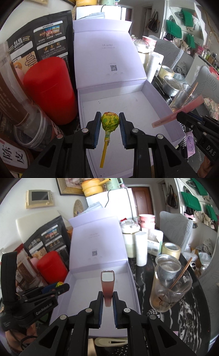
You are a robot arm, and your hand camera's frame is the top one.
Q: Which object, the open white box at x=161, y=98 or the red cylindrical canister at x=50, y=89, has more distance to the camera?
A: the open white box
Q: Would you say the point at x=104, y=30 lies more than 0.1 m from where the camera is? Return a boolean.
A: true
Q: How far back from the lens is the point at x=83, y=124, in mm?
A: around 153 mm
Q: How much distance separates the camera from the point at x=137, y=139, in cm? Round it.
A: around 7 cm
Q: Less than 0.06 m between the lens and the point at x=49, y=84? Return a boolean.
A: false
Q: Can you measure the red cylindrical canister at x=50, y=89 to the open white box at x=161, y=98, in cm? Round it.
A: around 27 cm
